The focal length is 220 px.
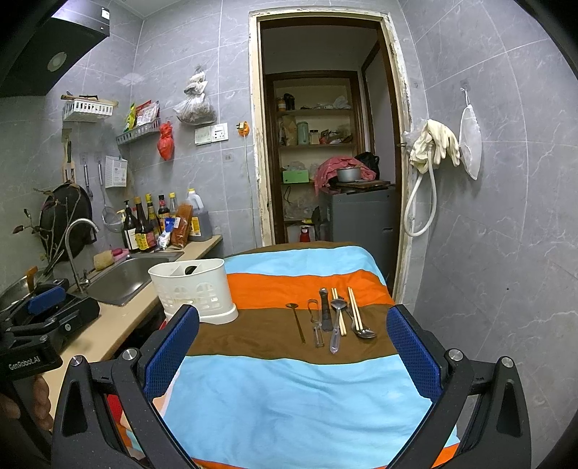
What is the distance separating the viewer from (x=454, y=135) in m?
0.701

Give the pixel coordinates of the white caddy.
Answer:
[195, 289]

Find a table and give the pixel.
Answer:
(289,397)

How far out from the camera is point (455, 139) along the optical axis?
678 mm

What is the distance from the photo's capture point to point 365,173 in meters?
1.612
